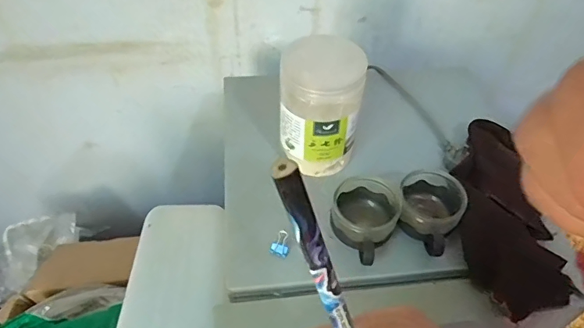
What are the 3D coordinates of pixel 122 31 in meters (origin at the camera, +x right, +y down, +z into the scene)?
(-0.277, -0.216, 0.747)

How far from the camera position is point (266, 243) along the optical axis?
1.726ft

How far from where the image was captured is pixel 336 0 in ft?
2.507

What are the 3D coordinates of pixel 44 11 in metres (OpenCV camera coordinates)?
(-0.378, -0.233, 0.697)

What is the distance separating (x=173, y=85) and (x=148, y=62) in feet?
0.209

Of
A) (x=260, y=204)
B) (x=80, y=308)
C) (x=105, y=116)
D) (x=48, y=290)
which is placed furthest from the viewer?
(x=105, y=116)

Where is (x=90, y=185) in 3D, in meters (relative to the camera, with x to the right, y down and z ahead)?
(-0.458, 0.049, 1.043)

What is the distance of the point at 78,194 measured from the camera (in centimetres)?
105.2

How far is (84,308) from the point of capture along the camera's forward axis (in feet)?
2.247

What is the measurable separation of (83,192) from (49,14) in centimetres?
46.8

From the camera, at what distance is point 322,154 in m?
0.562

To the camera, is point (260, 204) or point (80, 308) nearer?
point (260, 204)

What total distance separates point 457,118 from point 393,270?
0.283 metres

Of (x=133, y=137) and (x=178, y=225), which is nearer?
(x=178, y=225)

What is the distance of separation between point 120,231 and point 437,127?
2.759ft

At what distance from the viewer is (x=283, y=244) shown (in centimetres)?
51.9

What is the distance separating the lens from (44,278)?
79.6 cm

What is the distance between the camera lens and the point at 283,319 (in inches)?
19.36

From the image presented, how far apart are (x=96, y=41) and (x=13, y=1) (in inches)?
4.89

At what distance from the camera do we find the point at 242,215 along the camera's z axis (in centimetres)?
53.9

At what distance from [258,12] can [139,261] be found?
0.438m

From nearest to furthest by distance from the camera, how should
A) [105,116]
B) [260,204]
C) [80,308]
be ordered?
1. [260,204]
2. [80,308]
3. [105,116]

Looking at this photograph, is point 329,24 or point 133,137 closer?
point 329,24
